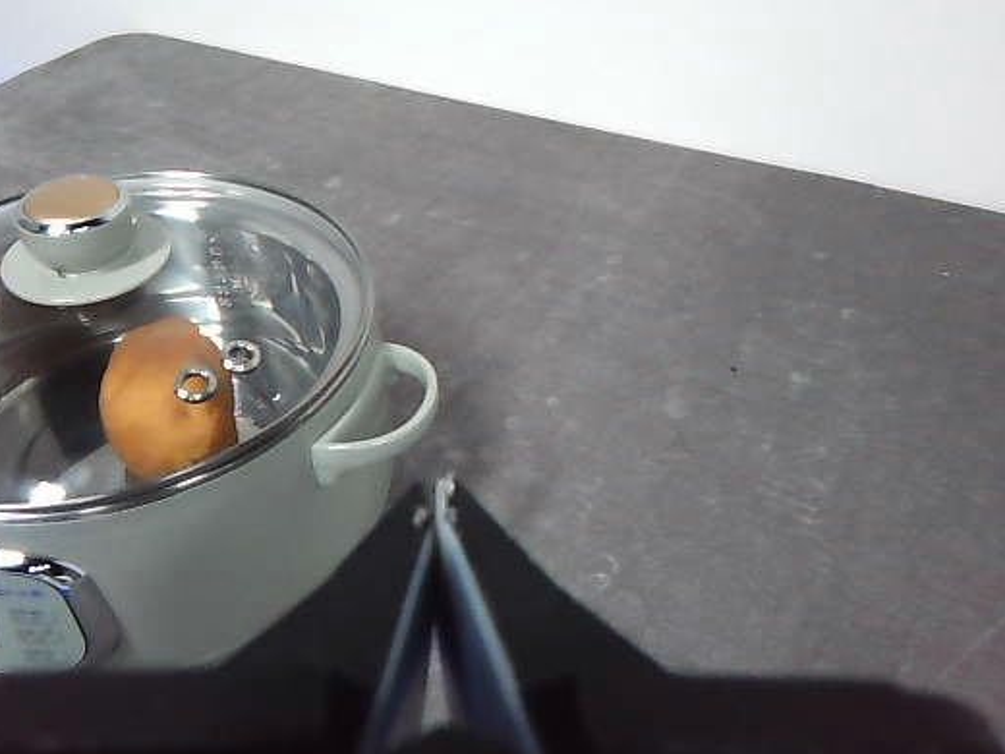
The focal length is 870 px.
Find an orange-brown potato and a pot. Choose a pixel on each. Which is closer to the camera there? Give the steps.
Orange-brown potato: at (161, 434), depth ≈ 39.8 cm
Pot: at (10, 546), depth ≈ 31.6 cm
Depths: 31.6 < 39.8
Closer: pot
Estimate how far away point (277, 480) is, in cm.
34.6
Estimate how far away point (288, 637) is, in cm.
8.4
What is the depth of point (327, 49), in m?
0.937
